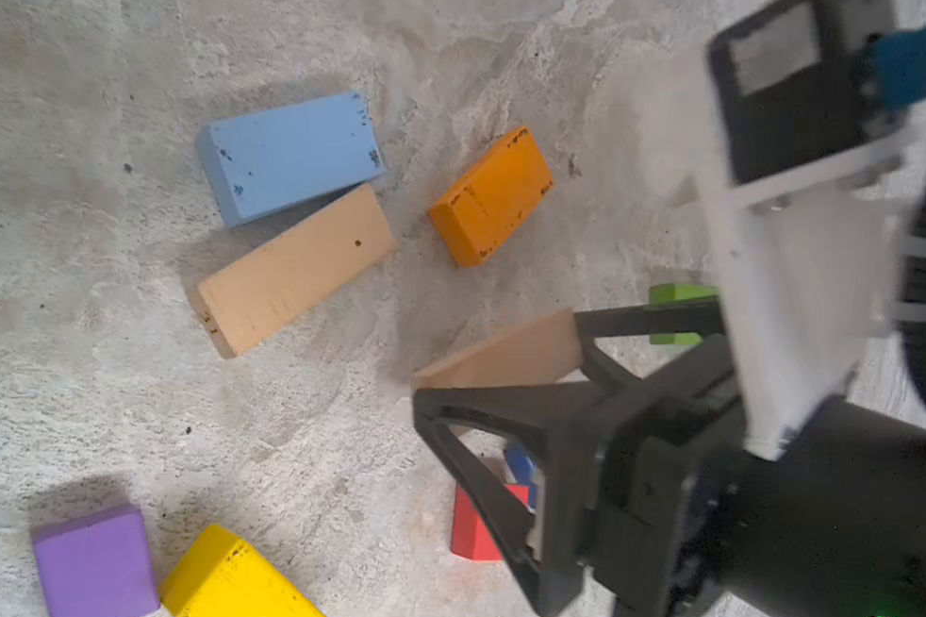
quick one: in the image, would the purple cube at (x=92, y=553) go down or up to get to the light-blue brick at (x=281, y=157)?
Up
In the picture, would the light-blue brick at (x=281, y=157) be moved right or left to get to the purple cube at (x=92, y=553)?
Left
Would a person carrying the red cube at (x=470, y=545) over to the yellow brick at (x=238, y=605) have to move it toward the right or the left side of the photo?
Left
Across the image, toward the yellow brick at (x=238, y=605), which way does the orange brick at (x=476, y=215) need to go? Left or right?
Left
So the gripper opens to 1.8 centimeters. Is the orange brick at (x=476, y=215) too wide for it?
Yes
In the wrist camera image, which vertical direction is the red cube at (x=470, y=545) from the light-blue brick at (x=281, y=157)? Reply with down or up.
Down
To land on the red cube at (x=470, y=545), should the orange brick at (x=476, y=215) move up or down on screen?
Down
